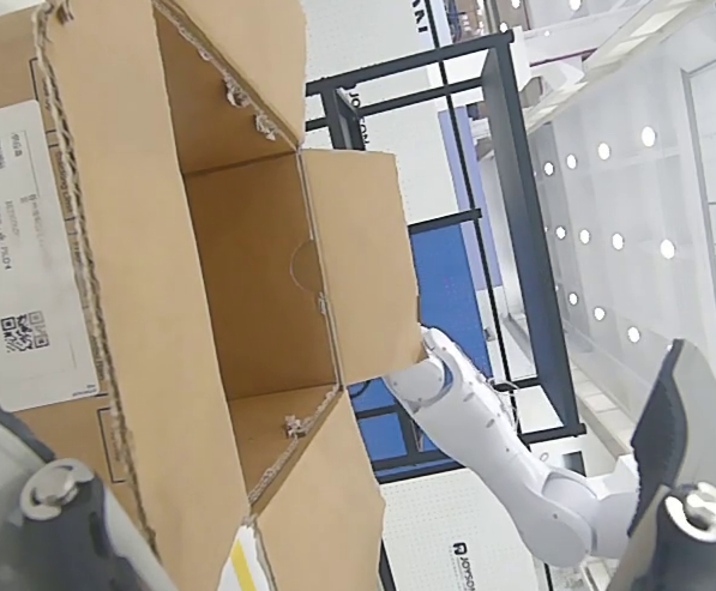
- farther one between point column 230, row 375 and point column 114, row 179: Point column 230, row 375
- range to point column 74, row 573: 7.2 cm
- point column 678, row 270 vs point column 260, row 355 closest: Point column 260, row 355
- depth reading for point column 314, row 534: 30.4 cm
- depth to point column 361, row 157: 58.9 cm
